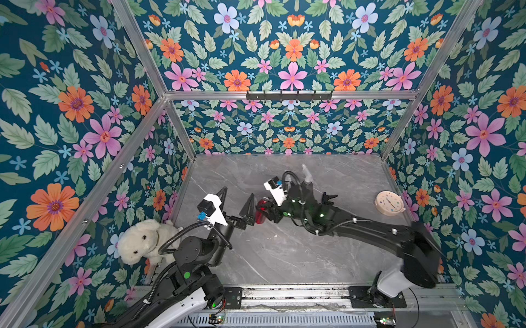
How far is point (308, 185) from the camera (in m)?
0.93
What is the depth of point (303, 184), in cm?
93.1
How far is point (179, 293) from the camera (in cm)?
47.0
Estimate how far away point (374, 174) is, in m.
1.14
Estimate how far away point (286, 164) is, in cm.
118.6
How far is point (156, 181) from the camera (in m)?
0.93
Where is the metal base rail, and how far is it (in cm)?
(245, 306), 74.5 cm
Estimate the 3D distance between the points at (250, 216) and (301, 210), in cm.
14.7
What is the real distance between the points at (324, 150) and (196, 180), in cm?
77.7
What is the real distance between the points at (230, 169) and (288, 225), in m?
0.48
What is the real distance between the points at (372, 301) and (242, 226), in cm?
57.6
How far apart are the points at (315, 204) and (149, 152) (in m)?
0.76
